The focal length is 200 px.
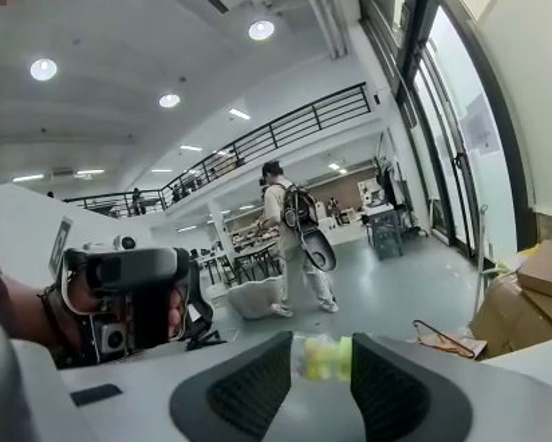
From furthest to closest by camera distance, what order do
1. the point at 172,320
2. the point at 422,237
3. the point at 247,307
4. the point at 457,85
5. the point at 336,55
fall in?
the point at 336,55, the point at 422,237, the point at 247,307, the point at 457,85, the point at 172,320

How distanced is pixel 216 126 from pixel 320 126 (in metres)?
2.884

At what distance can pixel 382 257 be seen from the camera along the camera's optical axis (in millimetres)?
2829

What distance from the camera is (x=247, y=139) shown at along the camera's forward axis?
550.5 centimetres

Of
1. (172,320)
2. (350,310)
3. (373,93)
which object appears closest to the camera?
(172,320)

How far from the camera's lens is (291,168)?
519.9 cm

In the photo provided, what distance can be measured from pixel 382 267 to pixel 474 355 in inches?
90.32

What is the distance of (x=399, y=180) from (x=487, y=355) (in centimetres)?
340.3

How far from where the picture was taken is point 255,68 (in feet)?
15.003

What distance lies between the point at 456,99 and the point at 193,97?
18.564 feet

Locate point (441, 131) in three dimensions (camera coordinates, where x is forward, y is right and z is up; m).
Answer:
(1.684, 1.765, 1.055)

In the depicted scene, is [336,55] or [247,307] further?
[336,55]

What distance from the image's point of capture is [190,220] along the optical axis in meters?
5.688

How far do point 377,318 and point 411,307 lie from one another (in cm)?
34.2

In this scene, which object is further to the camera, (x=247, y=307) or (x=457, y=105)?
(x=247, y=307)

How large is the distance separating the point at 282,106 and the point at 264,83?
0.774 metres

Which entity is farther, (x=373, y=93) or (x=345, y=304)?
(x=373, y=93)

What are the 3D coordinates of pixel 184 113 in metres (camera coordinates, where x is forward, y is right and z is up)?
(5.174, -2.554, 2.892)

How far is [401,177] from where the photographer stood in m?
3.143

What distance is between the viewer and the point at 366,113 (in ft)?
13.679

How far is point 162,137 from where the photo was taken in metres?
5.538

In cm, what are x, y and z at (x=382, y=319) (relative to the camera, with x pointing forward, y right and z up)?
(149.7, 92.2, -88.4)

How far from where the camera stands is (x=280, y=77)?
15.450 feet
